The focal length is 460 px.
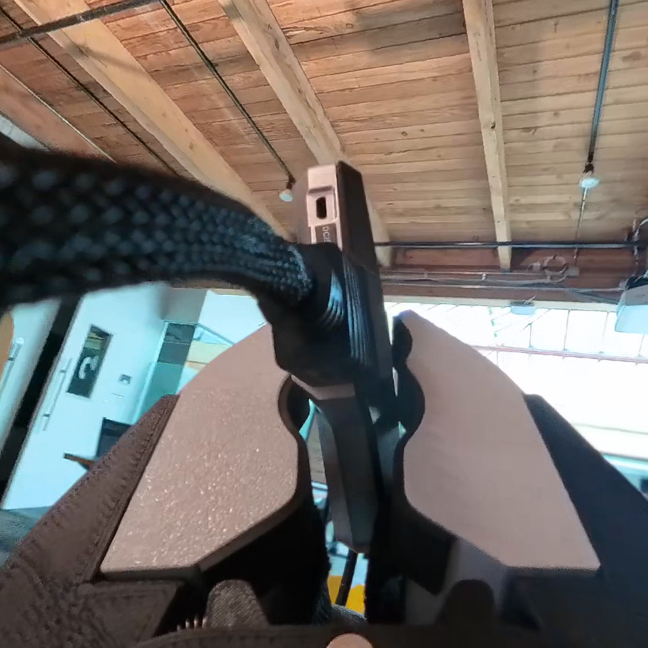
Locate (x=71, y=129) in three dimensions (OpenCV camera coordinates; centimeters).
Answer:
(-225.7, -173.6, 443.5)

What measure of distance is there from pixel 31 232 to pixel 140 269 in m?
0.011

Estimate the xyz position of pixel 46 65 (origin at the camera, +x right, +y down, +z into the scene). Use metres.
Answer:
(-2.087, -1.952, 3.779)

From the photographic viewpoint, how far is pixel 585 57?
8.478 ft

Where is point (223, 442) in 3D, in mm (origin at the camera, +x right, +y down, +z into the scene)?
(-18, 22, 83)

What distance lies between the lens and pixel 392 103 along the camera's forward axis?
3.265 m

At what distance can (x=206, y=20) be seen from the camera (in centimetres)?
303.6

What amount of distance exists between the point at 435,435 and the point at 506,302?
4.783m

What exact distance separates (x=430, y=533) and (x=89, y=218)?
6.0 centimetres

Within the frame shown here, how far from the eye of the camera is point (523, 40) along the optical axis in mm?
2600

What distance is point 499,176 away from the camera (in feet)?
10.704

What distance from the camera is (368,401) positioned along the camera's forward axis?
96mm

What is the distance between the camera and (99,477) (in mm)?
77

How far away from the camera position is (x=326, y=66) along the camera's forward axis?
3124 mm

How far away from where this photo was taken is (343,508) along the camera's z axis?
0.334ft
